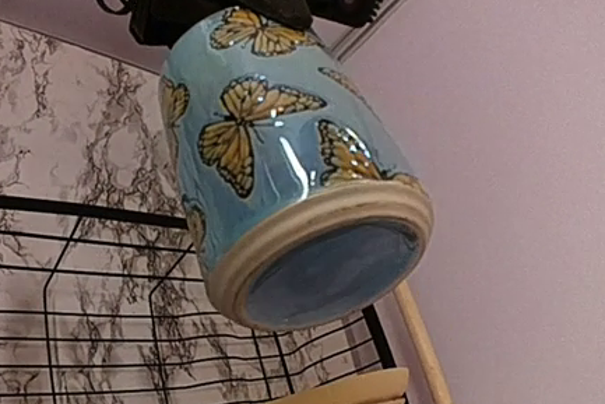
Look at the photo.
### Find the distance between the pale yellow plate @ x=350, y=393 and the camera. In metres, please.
about 0.345 m

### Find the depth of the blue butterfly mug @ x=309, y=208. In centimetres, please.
about 12.8 cm

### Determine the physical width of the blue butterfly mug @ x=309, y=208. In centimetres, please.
about 7.1 cm

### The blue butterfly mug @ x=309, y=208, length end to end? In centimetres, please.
about 12.3 cm

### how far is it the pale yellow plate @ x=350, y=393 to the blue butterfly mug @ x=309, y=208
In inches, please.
about 10.3 in

